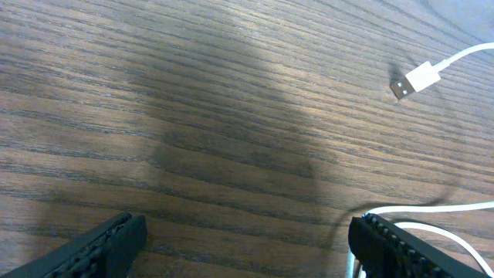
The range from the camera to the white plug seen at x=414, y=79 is 17 cm.
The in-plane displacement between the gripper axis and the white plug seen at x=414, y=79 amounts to 11 cm right and 3 cm up.
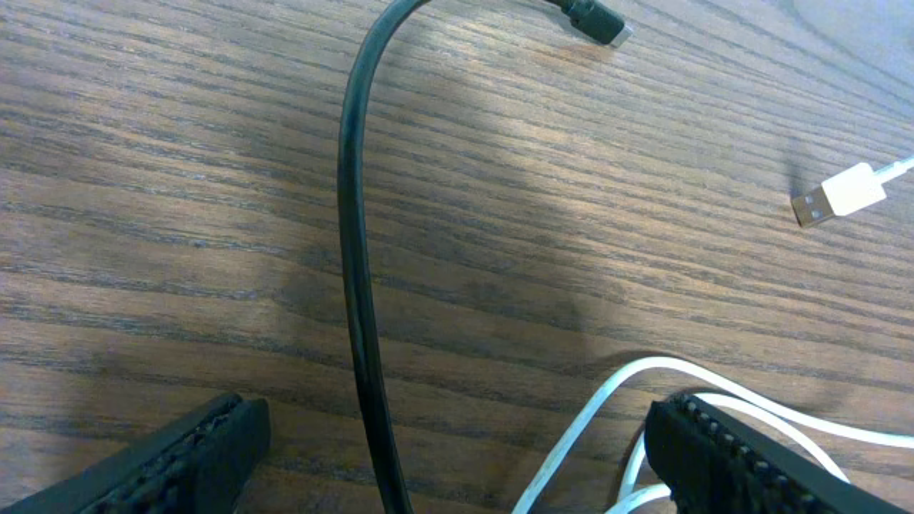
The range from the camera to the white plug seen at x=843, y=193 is 17 cm.
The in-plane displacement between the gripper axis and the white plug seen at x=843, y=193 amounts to 14 cm right and 2 cm up.
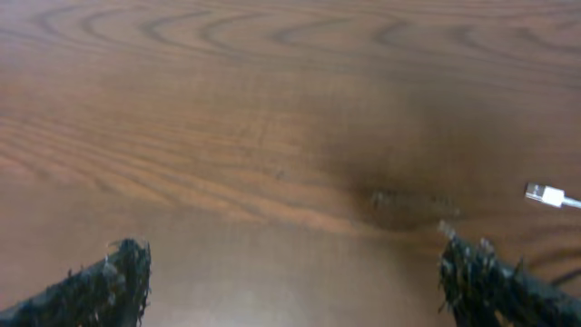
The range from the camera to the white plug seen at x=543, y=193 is 28 cm.
